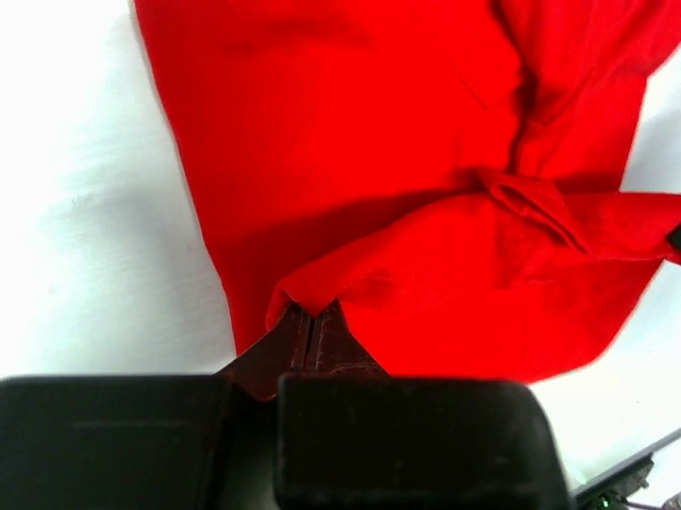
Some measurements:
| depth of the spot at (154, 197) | 6 in. |
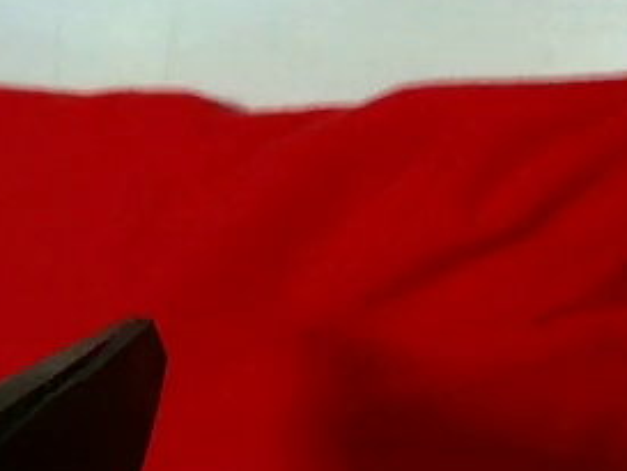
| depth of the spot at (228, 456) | 8 in. |
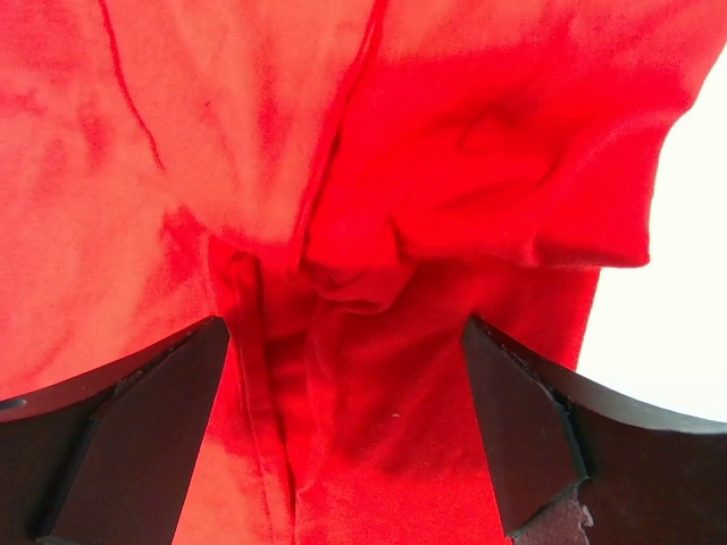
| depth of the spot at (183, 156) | 5 in. |
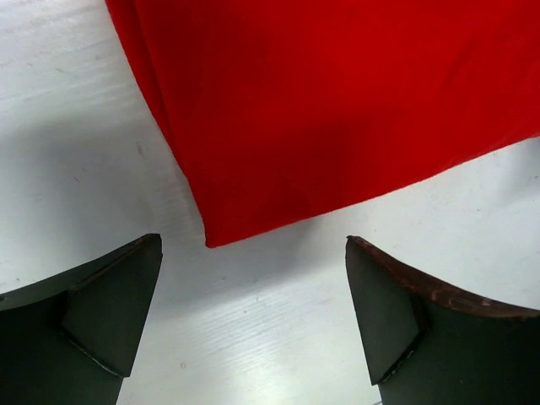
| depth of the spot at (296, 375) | 10 in. |
